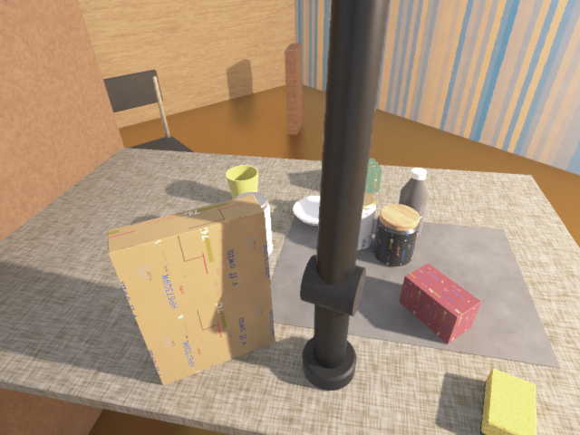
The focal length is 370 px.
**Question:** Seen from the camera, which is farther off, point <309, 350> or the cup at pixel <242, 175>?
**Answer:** cup at pixel <242, 175>

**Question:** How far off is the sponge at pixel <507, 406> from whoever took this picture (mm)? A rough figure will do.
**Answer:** 518

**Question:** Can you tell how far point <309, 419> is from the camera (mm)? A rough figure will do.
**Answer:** 547

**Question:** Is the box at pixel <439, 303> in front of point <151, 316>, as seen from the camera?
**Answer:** no

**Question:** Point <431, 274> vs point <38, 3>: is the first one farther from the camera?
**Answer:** no

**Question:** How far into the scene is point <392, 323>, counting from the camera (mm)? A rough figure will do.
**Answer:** 682

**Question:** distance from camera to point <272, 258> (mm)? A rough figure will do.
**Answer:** 835

